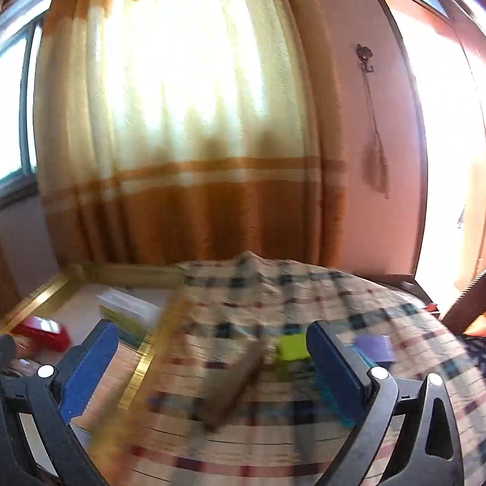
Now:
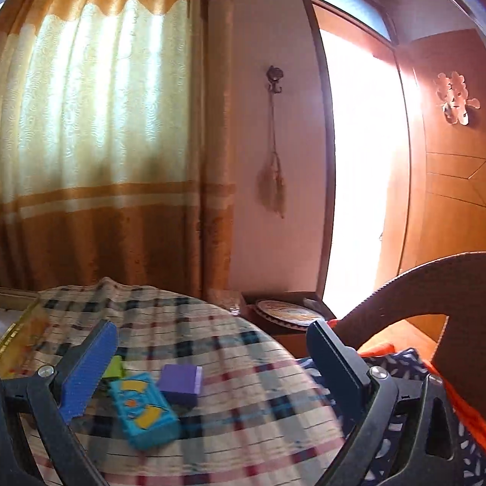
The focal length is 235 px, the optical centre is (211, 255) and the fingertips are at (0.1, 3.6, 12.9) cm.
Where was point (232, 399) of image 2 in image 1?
[414, 365]
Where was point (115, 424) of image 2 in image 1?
[319, 406]
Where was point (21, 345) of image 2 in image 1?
[169, 328]
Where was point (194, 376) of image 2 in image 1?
[385, 345]
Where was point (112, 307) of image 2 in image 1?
[266, 282]
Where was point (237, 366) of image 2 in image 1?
[409, 334]
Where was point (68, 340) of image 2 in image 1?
[225, 319]
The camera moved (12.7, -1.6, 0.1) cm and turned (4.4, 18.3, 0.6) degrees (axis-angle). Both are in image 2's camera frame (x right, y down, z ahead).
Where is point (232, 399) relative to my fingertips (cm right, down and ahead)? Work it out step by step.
Match in image 1: (414, 365)
Lens distortion: too large to triangulate
Depth ≈ 18.9 cm
Right of the camera ≈ 2.0 cm
Down from the camera ≈ 13.5 cm
Offset = (right, down, depth) - fingertips = (2.0, 13.5, 18.9) - (0.1, 3.6, 12.9) = (1.9, 9.9, 6.0) cm
Is that point where the fingertips would close? no
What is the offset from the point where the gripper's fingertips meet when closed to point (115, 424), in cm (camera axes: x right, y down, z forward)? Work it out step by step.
Match in image 1: (319, 406)
Lens distortion: too large to triangulate
Depth ≈ 15.9 cm
Right of the camera ≈ -8.7 cm
Down from the camera ≈ 15.4 cm
Offset = (right, down, depth) - fingertips = (-8.7, 15.4, 15.9) - (0.1, 3.6, 12.9) = (-8.8, 11.8, 3.0) cm
Is that point where the fingertips would close? no
